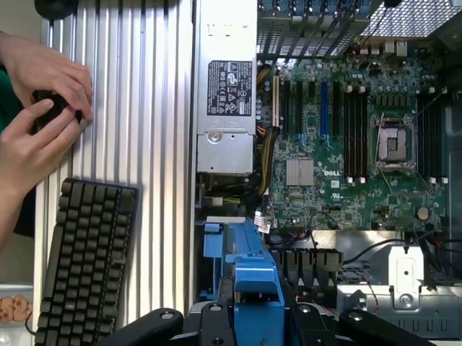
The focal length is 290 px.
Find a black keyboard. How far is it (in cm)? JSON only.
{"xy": [95, 216], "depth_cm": 44.4}
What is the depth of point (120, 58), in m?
0.49
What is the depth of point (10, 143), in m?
0.40
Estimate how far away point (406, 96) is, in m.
0.46
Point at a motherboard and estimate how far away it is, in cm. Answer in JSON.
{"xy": [359, 153], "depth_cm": 45.7}
